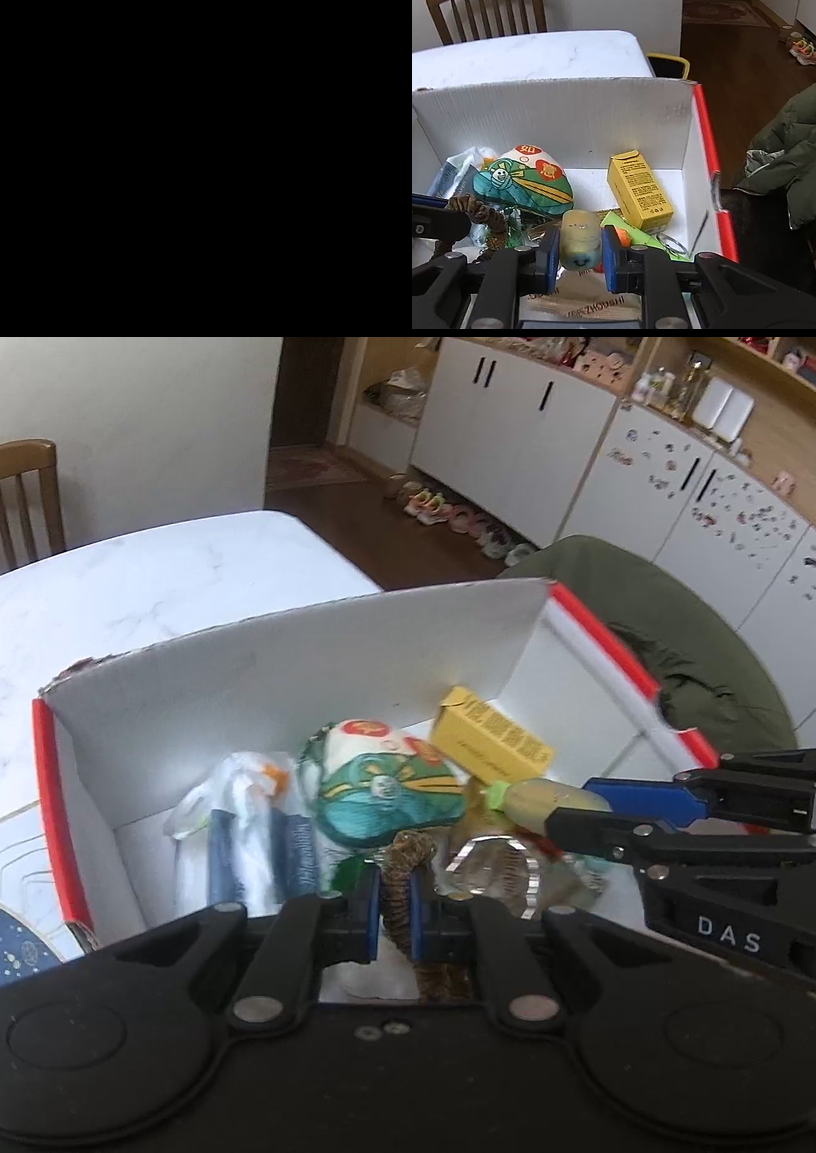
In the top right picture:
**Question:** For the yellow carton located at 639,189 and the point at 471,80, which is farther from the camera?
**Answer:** the point at 471,80

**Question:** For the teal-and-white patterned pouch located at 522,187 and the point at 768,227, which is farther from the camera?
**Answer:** the point at 768,227

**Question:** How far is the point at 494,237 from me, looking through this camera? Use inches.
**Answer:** around 7.7in

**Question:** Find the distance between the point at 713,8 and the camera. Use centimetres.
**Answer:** around 239.4cm

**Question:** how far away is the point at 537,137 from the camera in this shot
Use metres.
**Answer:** around 0.299m

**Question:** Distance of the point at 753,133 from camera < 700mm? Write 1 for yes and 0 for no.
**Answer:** 0

